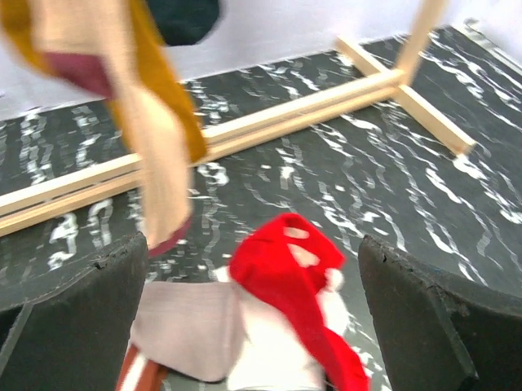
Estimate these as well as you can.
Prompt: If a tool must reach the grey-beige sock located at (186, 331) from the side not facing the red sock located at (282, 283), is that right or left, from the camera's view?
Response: Left

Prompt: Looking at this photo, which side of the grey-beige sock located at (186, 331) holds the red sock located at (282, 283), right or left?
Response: Right

